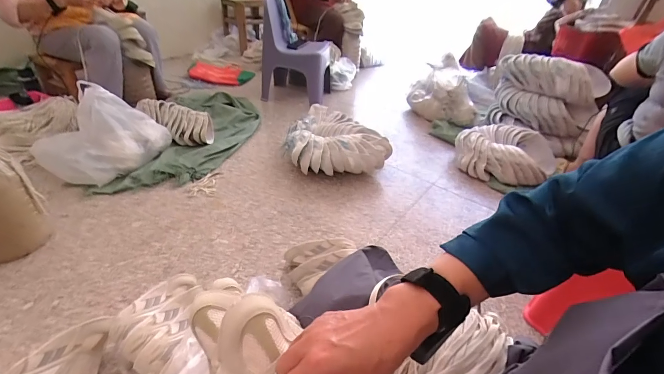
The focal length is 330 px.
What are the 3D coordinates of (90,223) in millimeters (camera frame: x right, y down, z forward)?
(-826, 126, 1142)

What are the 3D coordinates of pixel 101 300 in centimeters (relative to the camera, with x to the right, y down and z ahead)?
(-63.1, 31.1, 91.4)

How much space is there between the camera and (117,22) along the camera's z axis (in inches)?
63.64

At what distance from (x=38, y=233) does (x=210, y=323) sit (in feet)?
3.21

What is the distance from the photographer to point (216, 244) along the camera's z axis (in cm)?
110.6

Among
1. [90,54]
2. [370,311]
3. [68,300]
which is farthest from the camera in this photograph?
[90,54]

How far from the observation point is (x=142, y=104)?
1.62 m

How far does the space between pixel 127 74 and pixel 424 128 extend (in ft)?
5.33

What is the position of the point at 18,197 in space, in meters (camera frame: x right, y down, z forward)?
(-0.897, 0.030, 0.955)

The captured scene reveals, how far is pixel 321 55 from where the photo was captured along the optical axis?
6.784 ft

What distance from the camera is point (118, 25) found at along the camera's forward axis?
63.98 inches

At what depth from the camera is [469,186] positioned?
155.4cm

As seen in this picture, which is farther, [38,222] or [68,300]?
[38,222]

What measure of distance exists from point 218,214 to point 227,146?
18.99 inches

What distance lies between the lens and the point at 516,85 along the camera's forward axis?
6.031 feet

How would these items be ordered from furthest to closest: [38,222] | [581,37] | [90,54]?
[581,37] → [90,54] → [38,222]

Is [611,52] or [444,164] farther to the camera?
[611,52]

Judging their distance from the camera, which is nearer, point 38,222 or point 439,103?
point 38,222

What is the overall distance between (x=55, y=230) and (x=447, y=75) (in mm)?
1950

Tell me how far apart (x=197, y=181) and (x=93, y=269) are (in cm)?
49.1

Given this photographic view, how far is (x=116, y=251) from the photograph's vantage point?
104.5cm

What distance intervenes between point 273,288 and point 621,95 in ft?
5.01

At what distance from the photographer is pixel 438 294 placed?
30.3 centimetres
